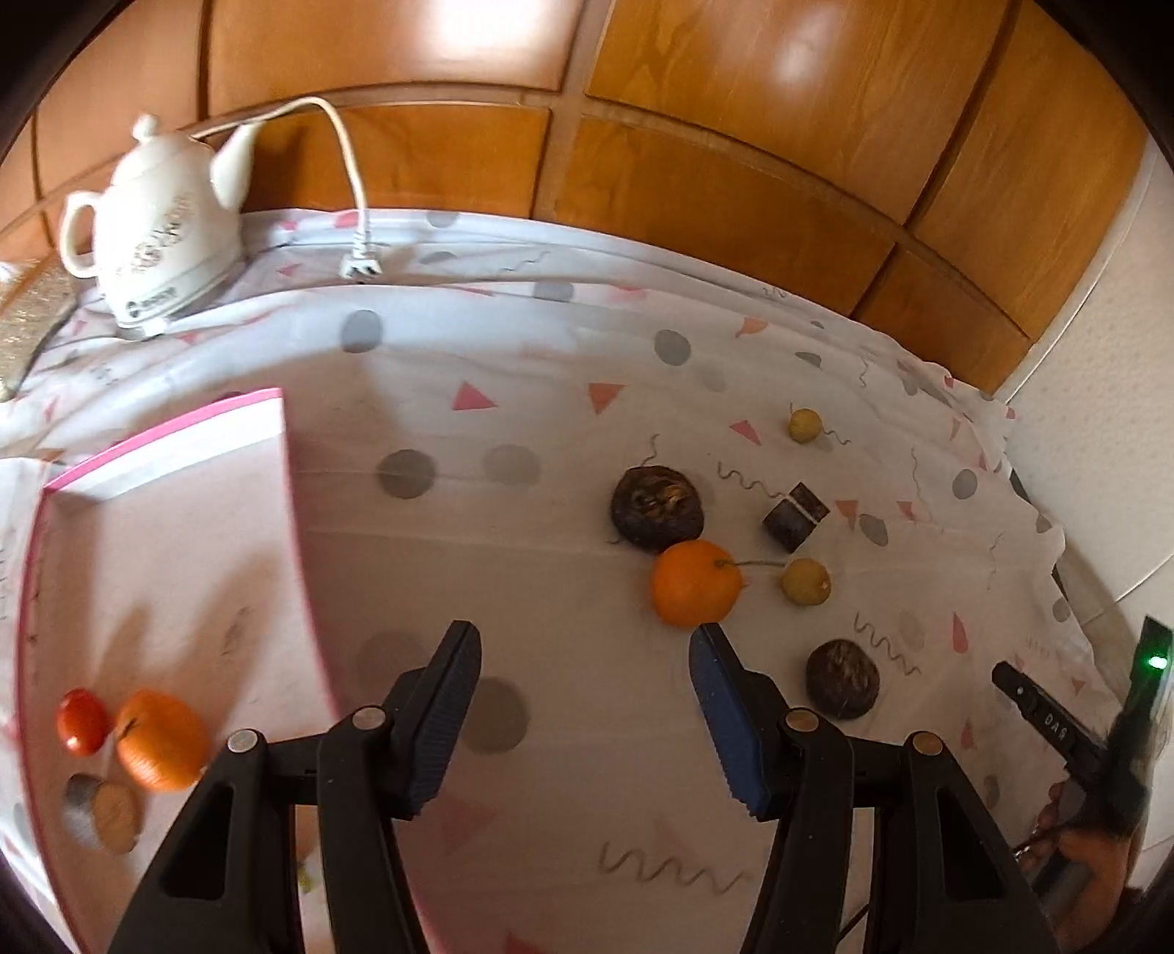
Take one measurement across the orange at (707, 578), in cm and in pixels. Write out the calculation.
True size ≈ 4.0 cm
Edge pixels: (652, 596), (738, 569)
Size in pixels = √((738 - 652)² + (596 - 569)²) = 90 px
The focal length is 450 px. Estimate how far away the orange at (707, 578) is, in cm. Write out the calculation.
Distance = focal length · true size / size in pixels = 450 · 4.0 / 90 = 20.0 cm
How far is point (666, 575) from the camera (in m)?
0.192
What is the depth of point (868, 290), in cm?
40.8
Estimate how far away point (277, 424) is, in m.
0.193
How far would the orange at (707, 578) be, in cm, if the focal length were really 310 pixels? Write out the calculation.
Distance = focal length · true size / size in pixels = 310 · 4.0 / 90 = 13.8 cm
